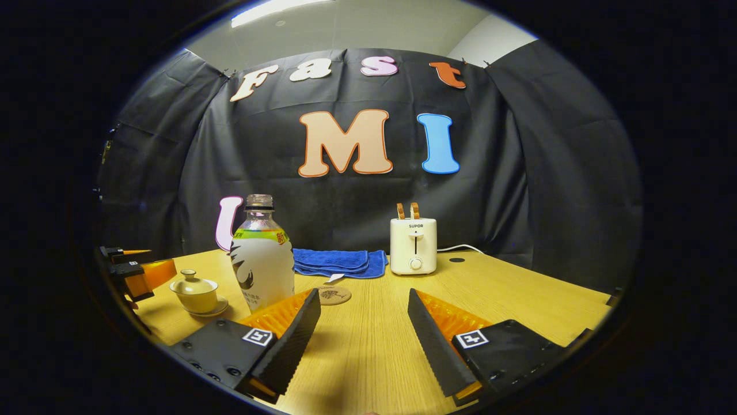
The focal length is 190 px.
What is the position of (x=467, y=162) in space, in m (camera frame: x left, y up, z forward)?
(-0.446, 0.254, 0.729)

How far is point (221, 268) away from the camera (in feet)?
1.516

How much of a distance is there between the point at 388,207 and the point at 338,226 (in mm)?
233

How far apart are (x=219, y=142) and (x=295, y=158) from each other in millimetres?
442

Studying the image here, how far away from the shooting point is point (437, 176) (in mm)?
754

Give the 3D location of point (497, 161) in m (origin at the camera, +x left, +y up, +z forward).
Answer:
(-0.613, 0.276, 0.696)

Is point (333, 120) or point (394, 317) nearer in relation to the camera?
point (394, 317)

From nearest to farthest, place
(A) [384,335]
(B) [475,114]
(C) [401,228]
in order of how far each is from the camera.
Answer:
(A) [384,335]
(C) [401,228]
(B) [475,114]

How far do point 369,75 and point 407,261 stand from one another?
1.061 meters

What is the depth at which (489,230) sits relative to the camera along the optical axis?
719mm

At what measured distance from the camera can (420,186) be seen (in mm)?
768

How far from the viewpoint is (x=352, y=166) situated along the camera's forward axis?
30.56 inches

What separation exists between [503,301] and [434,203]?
55.1cm

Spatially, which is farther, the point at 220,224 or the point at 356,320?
the point at 220,224

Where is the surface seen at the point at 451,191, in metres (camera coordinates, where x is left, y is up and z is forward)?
(-0.355, 0.101, 0.741)

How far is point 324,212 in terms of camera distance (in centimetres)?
77.8

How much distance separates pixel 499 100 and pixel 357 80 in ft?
2.605

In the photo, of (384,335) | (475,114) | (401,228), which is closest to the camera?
(384,335)

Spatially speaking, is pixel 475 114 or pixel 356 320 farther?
pixel 475 114

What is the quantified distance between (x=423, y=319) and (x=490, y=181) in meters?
0.843

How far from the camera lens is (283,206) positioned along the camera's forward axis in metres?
0.727

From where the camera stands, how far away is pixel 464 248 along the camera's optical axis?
0.753 meters

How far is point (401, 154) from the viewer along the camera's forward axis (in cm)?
76.5
